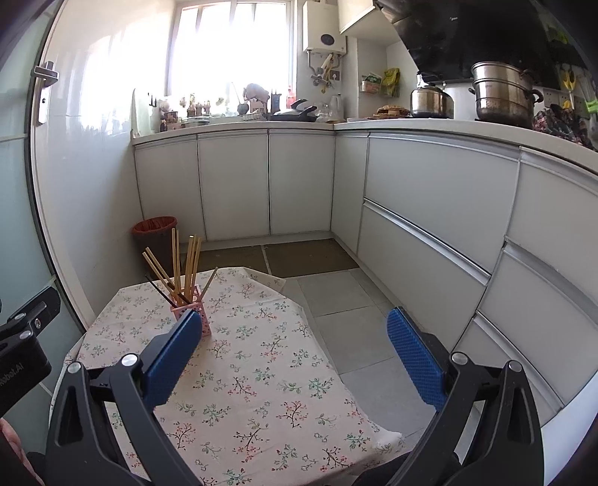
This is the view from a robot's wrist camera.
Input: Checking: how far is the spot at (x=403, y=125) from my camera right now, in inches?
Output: approximately 26.3 in
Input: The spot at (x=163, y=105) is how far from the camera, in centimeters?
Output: approximately 131.7 cm
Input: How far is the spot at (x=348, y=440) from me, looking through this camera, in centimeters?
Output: approximately 27.0 cm
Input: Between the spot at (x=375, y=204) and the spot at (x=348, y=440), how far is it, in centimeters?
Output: approximately 90.7 cm
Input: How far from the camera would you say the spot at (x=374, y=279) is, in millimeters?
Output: approximately 1115 mm
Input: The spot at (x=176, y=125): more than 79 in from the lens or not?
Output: no
